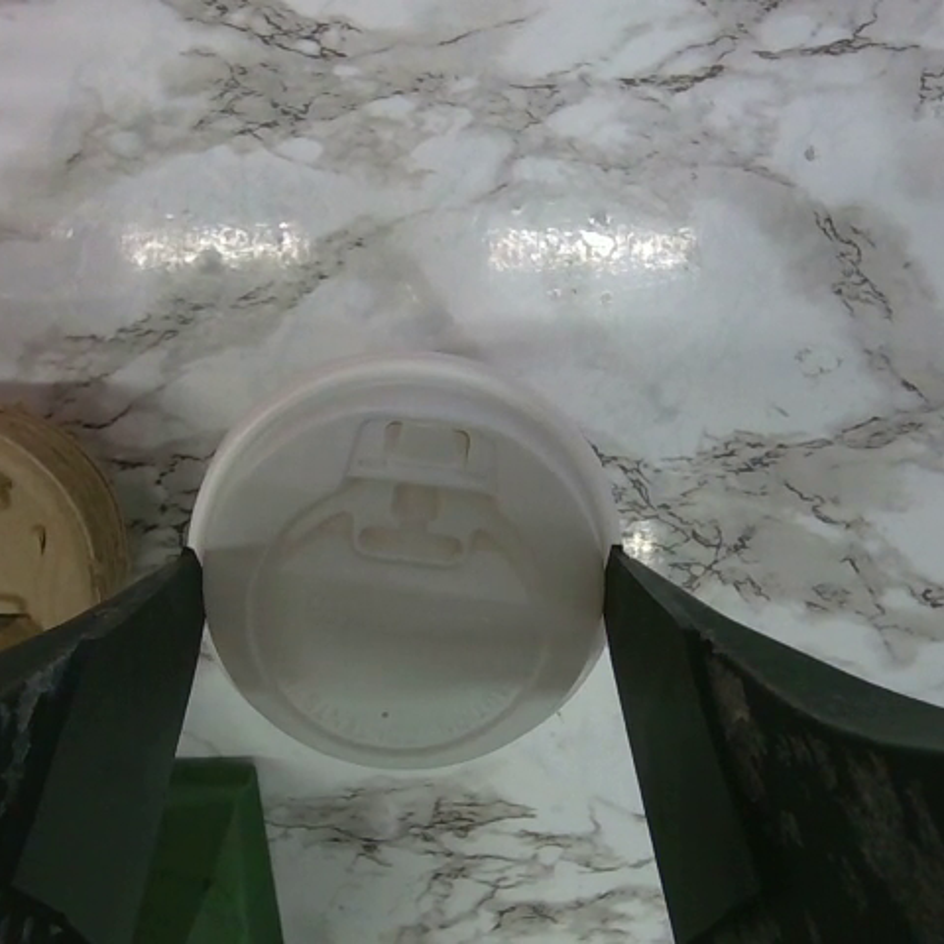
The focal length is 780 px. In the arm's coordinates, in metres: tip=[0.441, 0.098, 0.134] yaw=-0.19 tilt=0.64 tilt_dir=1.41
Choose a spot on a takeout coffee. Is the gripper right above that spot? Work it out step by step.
Takeout coffee: pixel (400, 571)
Spot straight below the gripper: (402, 578)
Gap right in the image ≈ 0.000 m
Gap up in the image ≈ 0.002 m
Image right, in the arm's axes = (cos(yaw), sin(yaw)) = (cos(-0.19), sin(-0.19)) = (0.982, -0.189)
Image up, in the arm's axes = (-sin(yaw), cos(yaw)) = (0.189, 0.982)
Move = gap right × image right + gap up × image up = 0.000 × (0.982, -0.189) + 0.002 × (0.189, 0.982) = (0.000, 0.002) m
New position = tip + move = (0.441, 0.098) + (0.000, 0.002) = (0.441, 0.100) m
Distance to move = √(0.000² + 0.002²) = 0.002 m
Lined up (within 0.02 m)? 0.002 < 0.02, so yes
